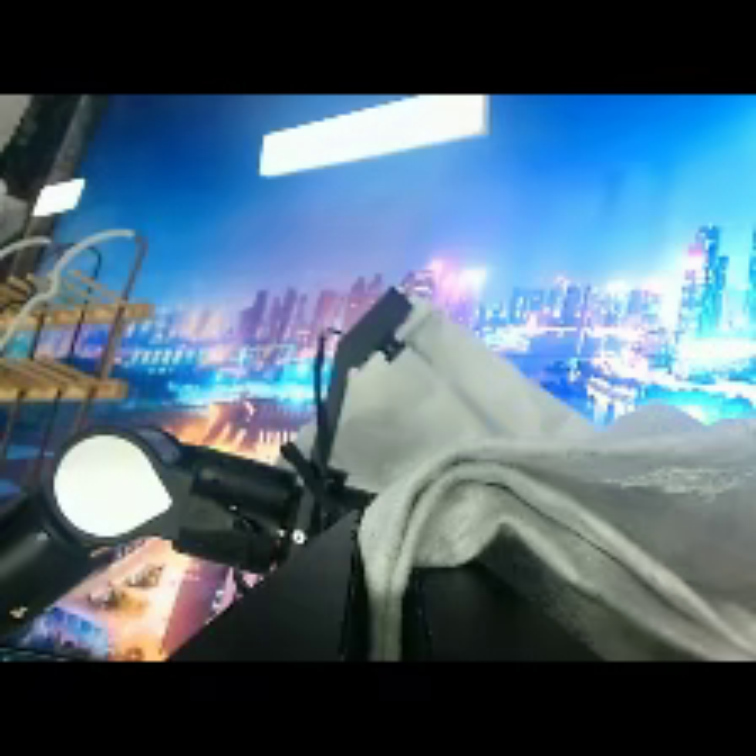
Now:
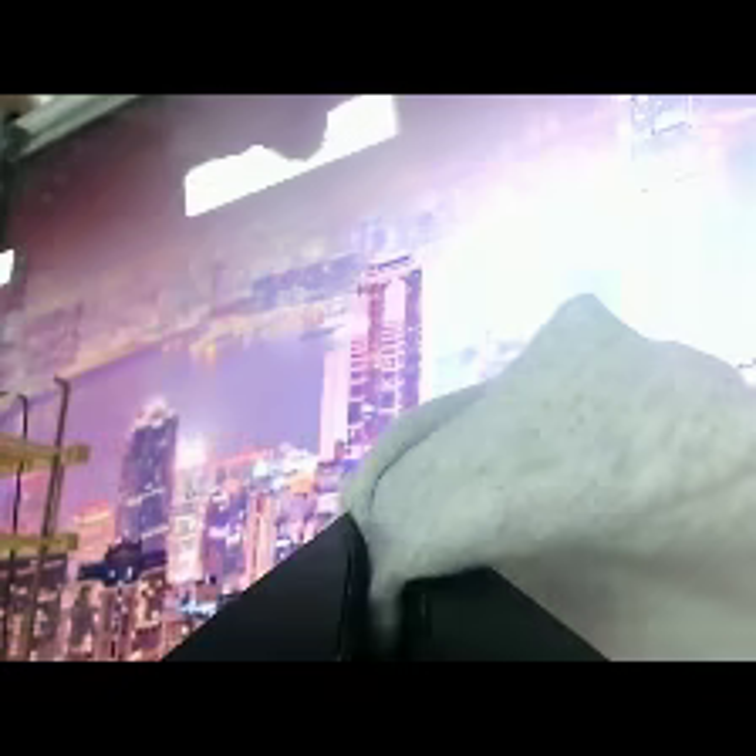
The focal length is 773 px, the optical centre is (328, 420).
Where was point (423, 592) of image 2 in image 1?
on the gripper
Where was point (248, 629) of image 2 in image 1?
on the gripper
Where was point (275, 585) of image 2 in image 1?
on the gripper
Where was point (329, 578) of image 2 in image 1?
on the gripper
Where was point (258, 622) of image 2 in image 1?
on the gripper
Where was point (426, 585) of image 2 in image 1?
on the gripper
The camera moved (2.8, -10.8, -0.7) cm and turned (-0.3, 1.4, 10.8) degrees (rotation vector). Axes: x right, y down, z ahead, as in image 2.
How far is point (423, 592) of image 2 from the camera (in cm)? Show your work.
Match in image 1: it moves with the camera, so can't triangulate
Depth by eye ≈ 13.0 cm
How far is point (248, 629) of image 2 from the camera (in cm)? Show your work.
Match in image 1: it moves with the camera, so can't triangulate
Depth by eye ≈ 10.7 cm
